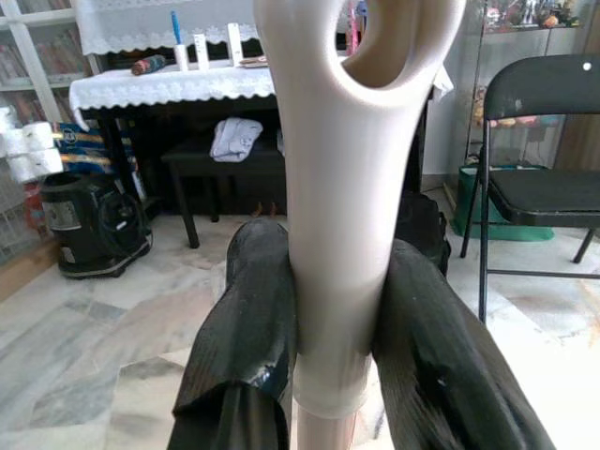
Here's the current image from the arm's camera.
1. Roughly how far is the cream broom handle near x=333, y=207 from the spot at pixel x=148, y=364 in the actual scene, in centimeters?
116.7cm.
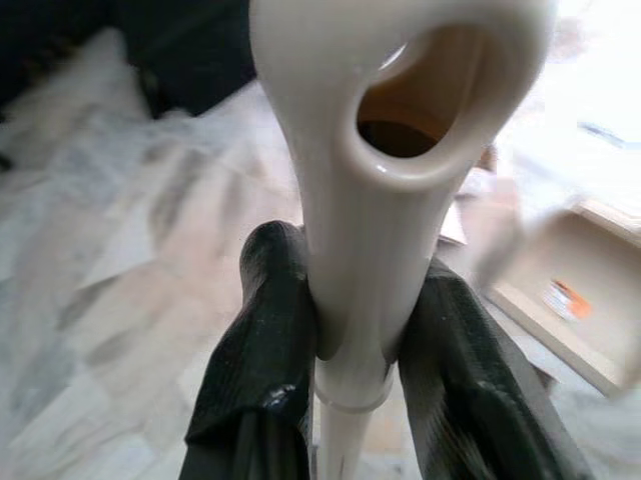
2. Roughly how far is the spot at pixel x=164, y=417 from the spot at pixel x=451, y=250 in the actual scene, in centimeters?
67.9cm.
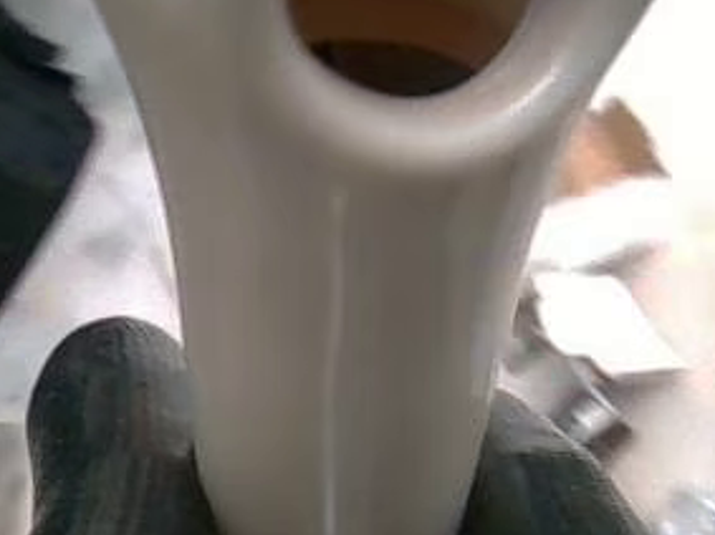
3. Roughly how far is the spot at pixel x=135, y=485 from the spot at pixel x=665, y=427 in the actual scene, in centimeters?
75.4cm.
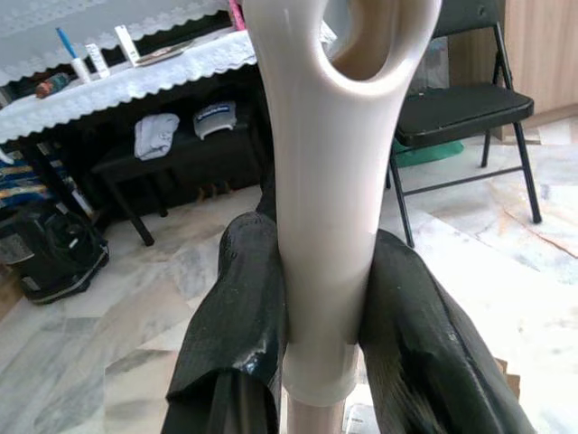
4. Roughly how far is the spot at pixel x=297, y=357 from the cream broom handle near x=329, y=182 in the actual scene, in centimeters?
5.0cm.
